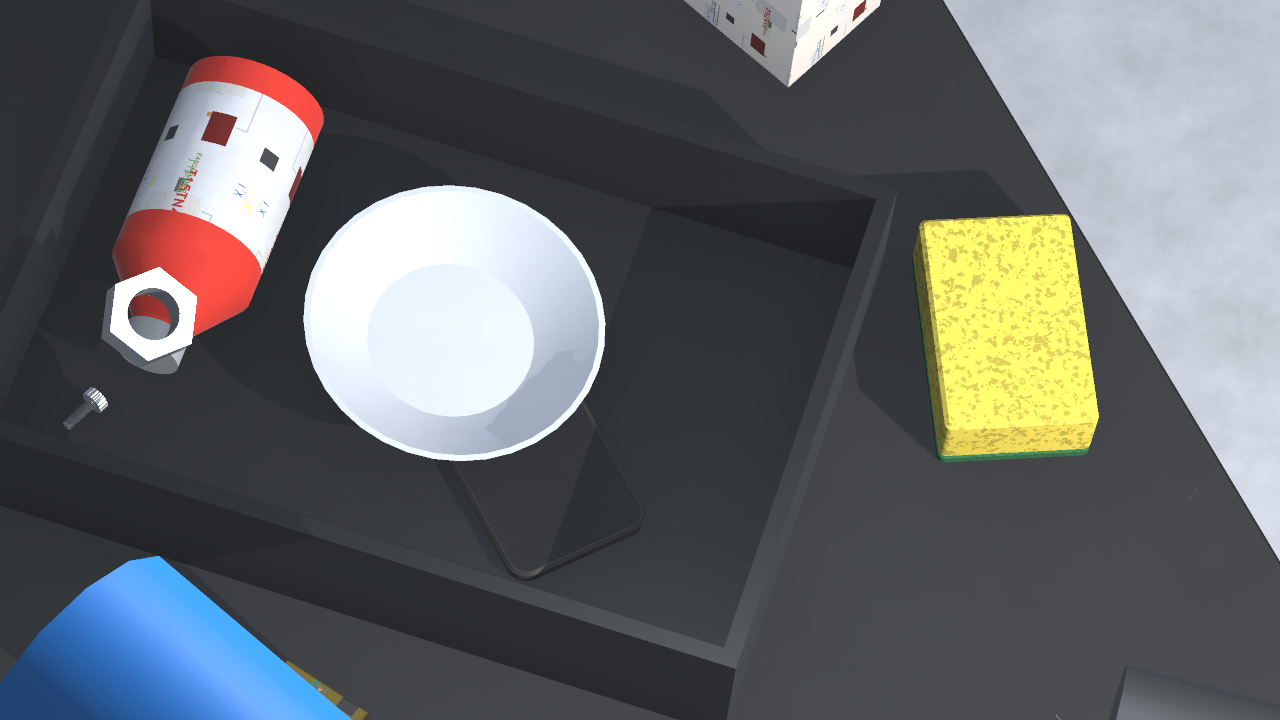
**Question:** Can you estimate how wide the bottle at <217, 191> actually is?
A: 0.07 meters
B: 0.04 meters
**Answer:** A: 0.07 meters

**Question:** will need to grip the plate at <454, 323>, how wide is it
A: 0.14 meters
B: 0.07 meters
**Answer:** A: 0.14 meters

**Question:** Tell me how wide the nut at <174, 304> is.
A: 0.07 meters
B: 0.05 meters
C: 0.15 meters
D: 0.10 meters
**Answer:** B: 0.05 meters

